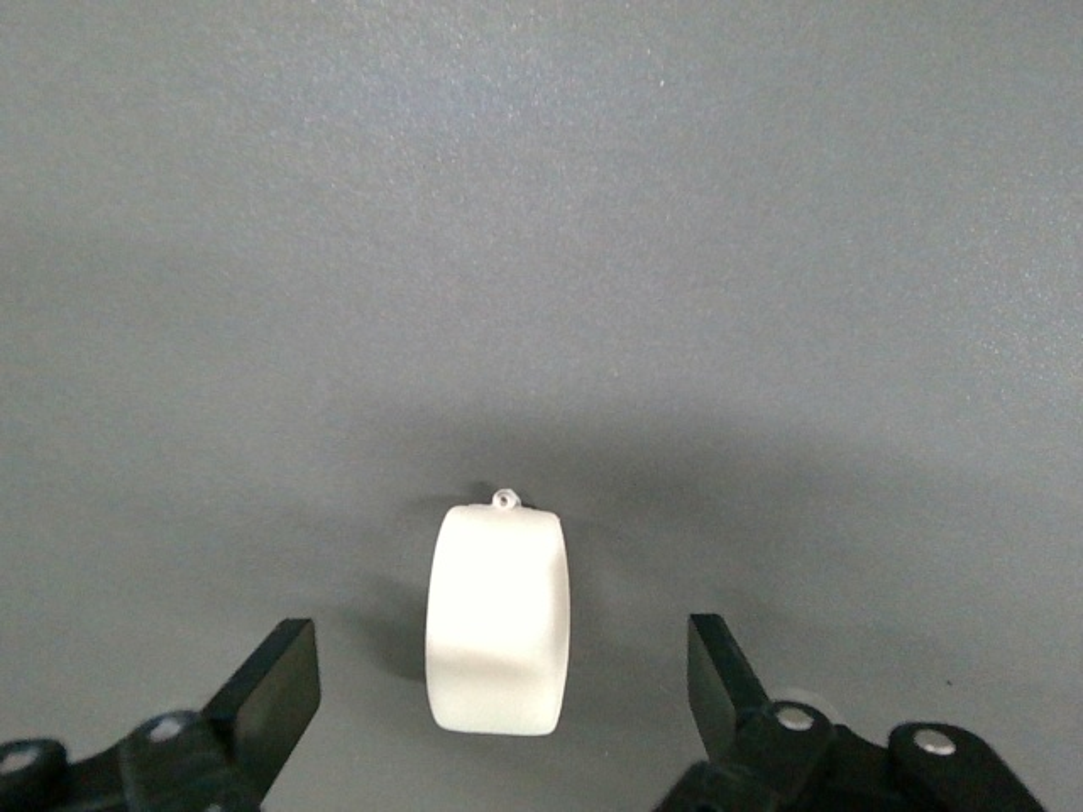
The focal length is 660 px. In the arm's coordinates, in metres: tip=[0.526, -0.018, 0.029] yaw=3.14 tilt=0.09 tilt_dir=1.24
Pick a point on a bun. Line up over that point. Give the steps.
Bun: at (496, 618)
Where the gripper would land: (506, 655)
Gap right in the image ~ -0.002 m
Gap up in the image ~ 0.010 m
Image right, in the arm's axes = (cos(yaw), sin(yaw)) = (cos(3.14), sin(3.14)) = (-1.000, 0.002)
Image up, in the arm's axes = (-sin(yaw), cos(yaw)) = (-0.002, -1.000)
Move = gap right * image right + gap up * image up = -0.002 * (-1.000, 0.002) + 0.010 * (-0.002, -1.000) = (0.002, -0.010) m
Goal = tip + move = (0.526, -0.018) + (0.002, -0.010) = (0.528, -0.028) m
Distance to move = sqrt(0.002**2 + (-0.010)**2) = 0.010 m
Already lined up (within 0.02 m)? 0.010 < 0.02, so yes
